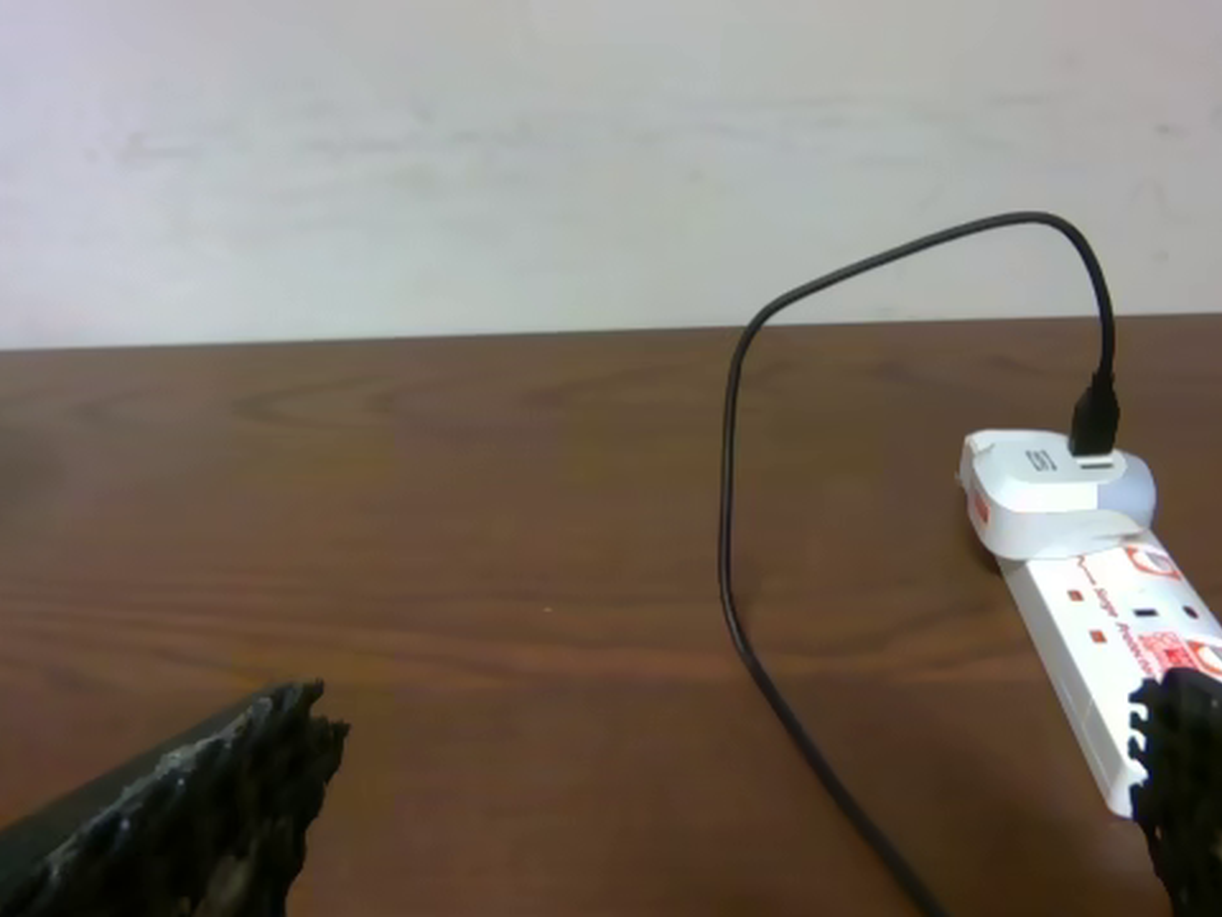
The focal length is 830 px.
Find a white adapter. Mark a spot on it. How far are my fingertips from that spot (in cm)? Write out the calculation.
Where the fingertips would meet: pixel (711, 758), depth ≈ 9.5 cm
White adapter: pixel (1118, 620), depth ≈ 29.7 cm
Forward = object depth - fingertip depth = 29.7 - 9.5 = 20.2 cm
Right of the fingertips ≈ 14.7 cm
Down from the fingertips ≈ 2.5 cm
Total distance = sqrt(forward^2 + right^2 + down^2) = sqrt(20.2^2 + 14.7^2 + 2.5^2) = 25.1 cm
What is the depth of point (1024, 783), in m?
0.273
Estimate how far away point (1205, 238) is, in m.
0.581
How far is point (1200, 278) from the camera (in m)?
0.597
